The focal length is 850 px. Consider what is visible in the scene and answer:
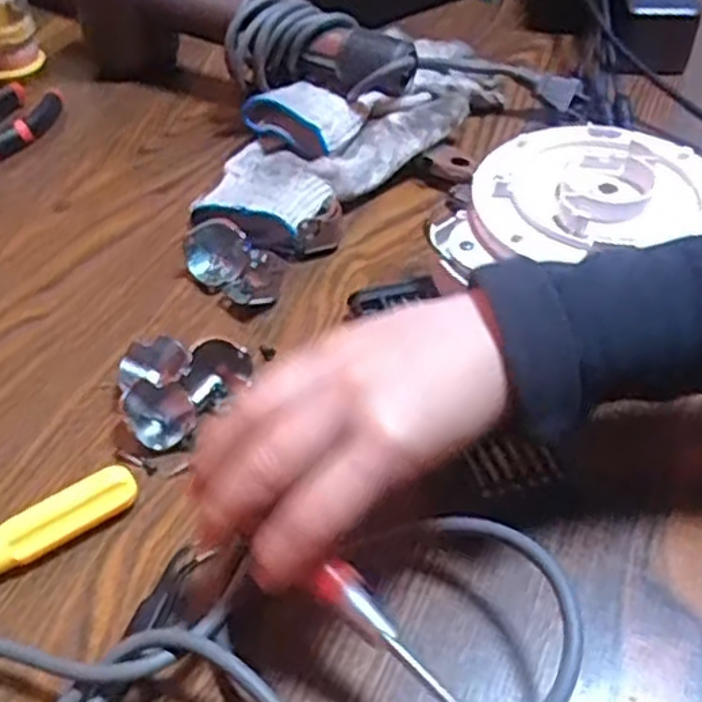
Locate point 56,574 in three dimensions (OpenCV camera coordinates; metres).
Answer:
(-0.126, 0.096, 0.361)

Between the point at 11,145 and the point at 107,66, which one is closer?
the point at 11,145

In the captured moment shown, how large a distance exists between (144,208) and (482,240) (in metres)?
0.229

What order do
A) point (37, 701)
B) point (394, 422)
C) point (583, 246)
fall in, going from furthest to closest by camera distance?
point (583, 246), point (37, 701), point (394, 422)

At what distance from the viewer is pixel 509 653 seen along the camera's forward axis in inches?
13.38

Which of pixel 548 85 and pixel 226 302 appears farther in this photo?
pixel 548 85

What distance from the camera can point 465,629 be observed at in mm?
346

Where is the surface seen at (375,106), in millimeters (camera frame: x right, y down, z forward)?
(16, -164, 568)

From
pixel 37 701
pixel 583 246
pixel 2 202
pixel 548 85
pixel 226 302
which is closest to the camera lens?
pixel 37 701

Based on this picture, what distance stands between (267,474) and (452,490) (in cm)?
11.5

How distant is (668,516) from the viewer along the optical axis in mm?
378

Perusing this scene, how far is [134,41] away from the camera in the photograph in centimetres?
63.4

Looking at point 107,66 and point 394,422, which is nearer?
point 394,422

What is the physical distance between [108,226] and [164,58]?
0.182 metres

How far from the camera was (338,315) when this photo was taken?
0.470m

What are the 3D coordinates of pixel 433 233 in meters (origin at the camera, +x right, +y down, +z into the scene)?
(0.045, -0.065, 0.470)

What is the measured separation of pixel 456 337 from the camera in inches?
12.46

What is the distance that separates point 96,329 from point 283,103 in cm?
20.2

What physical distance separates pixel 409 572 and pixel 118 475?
135mm

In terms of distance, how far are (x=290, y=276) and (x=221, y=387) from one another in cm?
9.5

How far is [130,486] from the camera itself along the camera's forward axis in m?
0.376

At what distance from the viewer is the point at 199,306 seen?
0.479 m

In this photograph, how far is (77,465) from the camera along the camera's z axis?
40.3 cm
